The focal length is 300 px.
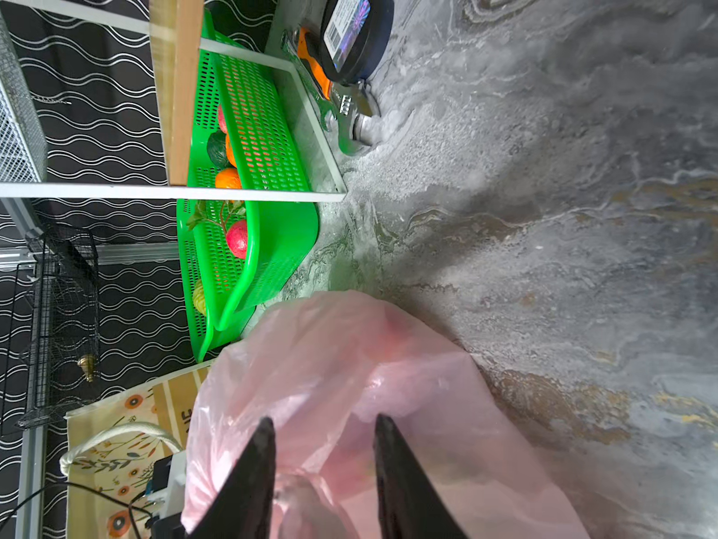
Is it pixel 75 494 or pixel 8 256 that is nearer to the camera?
pixel 75 494

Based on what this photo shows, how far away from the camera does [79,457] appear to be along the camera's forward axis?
15.74 inches

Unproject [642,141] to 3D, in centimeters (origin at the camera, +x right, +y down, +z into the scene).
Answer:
(11.8, -5.1, 14.1)

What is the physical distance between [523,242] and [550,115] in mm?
62

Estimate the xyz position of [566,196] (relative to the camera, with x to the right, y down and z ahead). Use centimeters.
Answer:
(10.3, -3.4, 16.3)

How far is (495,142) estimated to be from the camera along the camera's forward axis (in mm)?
187

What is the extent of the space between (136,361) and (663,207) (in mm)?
885

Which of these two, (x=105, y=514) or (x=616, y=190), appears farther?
(x=105, y=514)

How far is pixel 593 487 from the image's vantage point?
16.6 centimetres

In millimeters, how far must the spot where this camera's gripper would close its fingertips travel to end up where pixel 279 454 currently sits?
43

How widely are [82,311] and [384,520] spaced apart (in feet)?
2.899

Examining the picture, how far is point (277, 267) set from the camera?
0.349 meters

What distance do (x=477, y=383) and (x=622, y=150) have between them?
13.3cm

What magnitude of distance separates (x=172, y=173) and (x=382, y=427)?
0.212 meters

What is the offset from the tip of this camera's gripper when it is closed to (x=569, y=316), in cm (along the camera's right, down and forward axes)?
(11.7, -2.6, 7.2)

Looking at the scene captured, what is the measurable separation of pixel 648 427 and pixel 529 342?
0.173 ft

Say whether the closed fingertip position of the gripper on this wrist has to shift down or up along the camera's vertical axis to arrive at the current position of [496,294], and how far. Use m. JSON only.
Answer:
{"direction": "up", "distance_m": 0.034}

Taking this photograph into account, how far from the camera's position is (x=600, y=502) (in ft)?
0.540

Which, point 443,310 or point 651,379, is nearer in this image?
point 651,379

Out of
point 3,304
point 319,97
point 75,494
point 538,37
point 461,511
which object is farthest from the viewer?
point 3,304

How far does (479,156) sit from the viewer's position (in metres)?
0.196

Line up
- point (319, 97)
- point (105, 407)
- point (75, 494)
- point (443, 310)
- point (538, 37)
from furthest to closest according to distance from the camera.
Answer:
1. point (105, 407)
2. point (75, 494)
3. point (319, 97)
4. point (443, 310)
5. point (538, 37)

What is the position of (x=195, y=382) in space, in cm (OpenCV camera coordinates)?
(-30.9, 20.0, 53.9)

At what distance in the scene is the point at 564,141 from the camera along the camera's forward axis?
16.2 cm

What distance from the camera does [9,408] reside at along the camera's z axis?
1.712ft

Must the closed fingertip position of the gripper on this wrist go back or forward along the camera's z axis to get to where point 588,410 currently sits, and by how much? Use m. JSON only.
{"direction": "forward", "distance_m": 0.070}

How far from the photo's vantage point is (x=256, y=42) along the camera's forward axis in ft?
1.520
